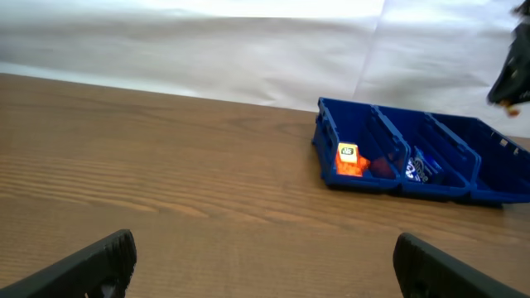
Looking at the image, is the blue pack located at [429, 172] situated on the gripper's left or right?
right
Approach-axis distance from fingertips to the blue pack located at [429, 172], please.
29.6 centimeters
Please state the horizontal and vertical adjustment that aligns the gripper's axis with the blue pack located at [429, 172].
right 24.2 centimeters, then down 14.0 centimeters
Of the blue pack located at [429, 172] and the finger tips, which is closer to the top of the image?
the blue pack located at [429, 172]
